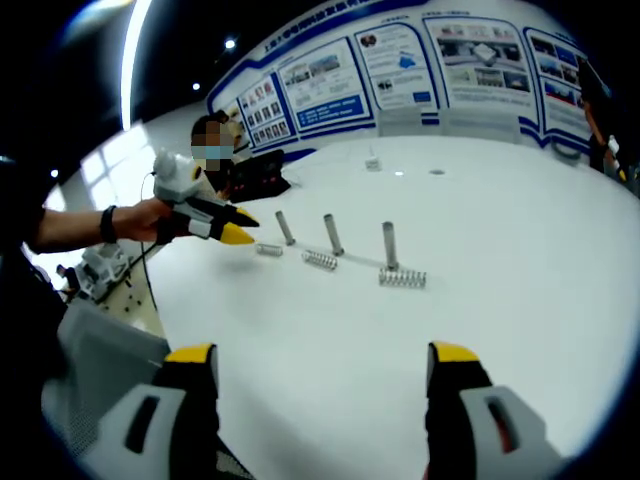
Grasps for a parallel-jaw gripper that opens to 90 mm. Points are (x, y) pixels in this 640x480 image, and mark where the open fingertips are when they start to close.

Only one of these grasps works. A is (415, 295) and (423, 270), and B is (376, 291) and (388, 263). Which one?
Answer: A

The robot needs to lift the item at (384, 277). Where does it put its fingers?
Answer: [[369, 273], [437, 284]]

